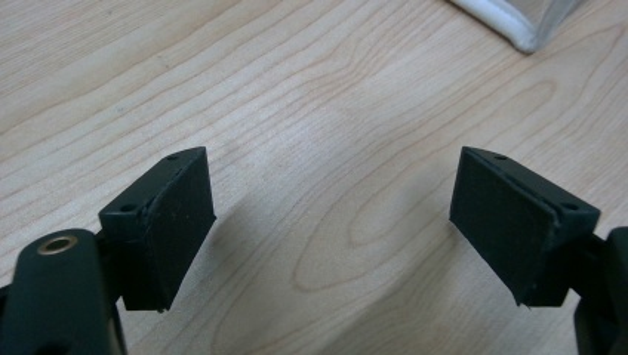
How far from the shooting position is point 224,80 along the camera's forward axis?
13.7cm

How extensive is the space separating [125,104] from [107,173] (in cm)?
3.1

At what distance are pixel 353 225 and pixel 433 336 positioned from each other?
1.66 inches

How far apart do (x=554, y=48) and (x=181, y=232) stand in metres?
0.169

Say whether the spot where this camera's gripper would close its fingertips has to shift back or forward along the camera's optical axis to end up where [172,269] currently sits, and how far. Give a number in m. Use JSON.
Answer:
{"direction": "back", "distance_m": 0.033}

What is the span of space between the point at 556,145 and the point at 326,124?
0.293ft

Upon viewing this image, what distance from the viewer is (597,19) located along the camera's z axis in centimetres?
14.8

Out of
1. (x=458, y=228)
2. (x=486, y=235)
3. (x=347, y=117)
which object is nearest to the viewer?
(x=486, y=235)

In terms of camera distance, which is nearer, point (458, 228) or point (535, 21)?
point (458, 228)

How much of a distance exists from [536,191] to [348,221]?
0.190 ft

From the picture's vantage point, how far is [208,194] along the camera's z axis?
9.6cm

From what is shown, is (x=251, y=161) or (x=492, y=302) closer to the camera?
(x=492, y=302)

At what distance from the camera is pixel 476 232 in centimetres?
9.0

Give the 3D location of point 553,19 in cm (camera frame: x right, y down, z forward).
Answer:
(10.0, -6.6, 13.3)

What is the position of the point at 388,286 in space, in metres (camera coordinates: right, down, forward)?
(0.024, 0.035, 0.105)

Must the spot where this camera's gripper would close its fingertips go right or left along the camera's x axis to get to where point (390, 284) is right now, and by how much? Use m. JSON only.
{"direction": "right", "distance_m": 0.020}

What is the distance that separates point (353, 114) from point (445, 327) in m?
0.082

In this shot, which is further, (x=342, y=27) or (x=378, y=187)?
(x=342, y=27)

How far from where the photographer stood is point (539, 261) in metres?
0.068

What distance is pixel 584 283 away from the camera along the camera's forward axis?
0.066 meters

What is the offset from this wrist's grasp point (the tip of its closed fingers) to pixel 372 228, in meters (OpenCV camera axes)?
(0.016, 0.022, 0.004)

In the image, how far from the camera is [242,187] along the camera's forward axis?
11.9 centimetres

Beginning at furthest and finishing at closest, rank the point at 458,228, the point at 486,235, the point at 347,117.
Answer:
the point at 347,117 > the point at 458,228 > the point at 486,235

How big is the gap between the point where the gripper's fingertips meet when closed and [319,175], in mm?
13

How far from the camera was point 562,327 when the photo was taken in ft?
0.325

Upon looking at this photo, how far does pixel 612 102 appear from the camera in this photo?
5.15 inches

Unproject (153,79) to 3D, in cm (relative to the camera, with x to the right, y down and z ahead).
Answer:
(-6.9, -4.3, 13.8)
